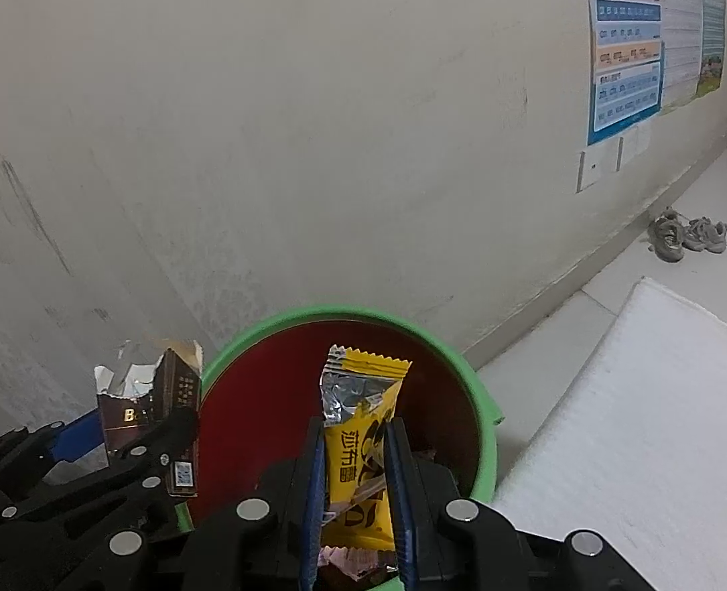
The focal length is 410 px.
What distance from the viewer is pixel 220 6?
0.883 ft

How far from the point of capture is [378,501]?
0.12 metres

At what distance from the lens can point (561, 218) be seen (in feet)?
2.39

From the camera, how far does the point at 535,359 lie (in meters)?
0.81

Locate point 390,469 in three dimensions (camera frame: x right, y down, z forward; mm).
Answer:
(7, 43, 96)

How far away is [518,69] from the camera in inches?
18.71

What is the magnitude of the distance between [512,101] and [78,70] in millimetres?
512

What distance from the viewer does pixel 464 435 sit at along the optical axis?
27.4cm

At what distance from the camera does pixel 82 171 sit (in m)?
0.28

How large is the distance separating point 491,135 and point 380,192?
18.9 cm

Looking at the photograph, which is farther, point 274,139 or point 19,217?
point 274,139

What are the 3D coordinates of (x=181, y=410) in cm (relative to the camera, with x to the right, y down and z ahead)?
(-8.8, 5.5, 18.1)

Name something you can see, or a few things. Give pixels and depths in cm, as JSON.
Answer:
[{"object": "yellow snack wrapper", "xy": [358, 470], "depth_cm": 11.9}, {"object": "white mat", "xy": [652, 449], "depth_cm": 23.0}]

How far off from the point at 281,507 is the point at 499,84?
54.9 centimetres

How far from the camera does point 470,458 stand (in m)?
0.26

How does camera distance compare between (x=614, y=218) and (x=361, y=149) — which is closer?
(x=361, y=149)

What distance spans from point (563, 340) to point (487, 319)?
0.22 m

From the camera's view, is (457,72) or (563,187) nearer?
(457,72)
